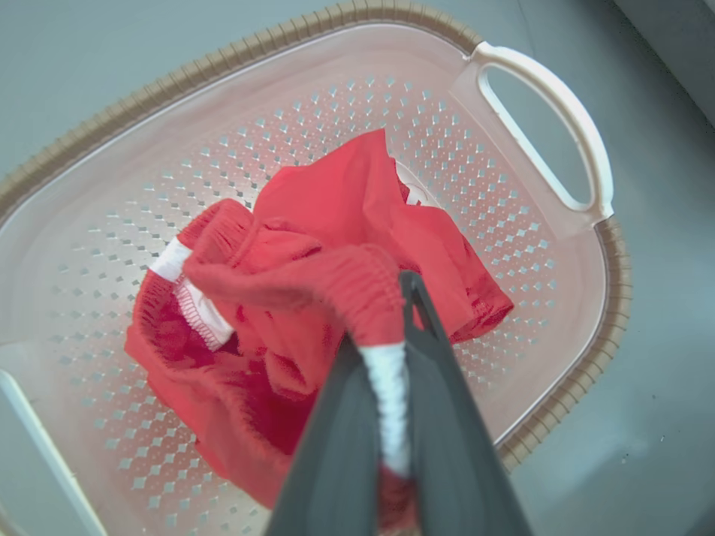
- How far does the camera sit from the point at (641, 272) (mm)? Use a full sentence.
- From the lens, the point at (641, 272) is about 322 millimetres away.
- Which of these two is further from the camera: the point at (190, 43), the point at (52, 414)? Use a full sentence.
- Of the point at (190, 43) and the point at (52, 414), the one with the larger depth is the point at (190, 43).
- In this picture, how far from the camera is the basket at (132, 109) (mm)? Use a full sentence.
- The z-distance from the camera to the basket at (132, 109) is 187 millimetres.
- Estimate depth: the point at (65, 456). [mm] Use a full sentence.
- The camera depth at the point at (65, 456) is 176 millimetres.
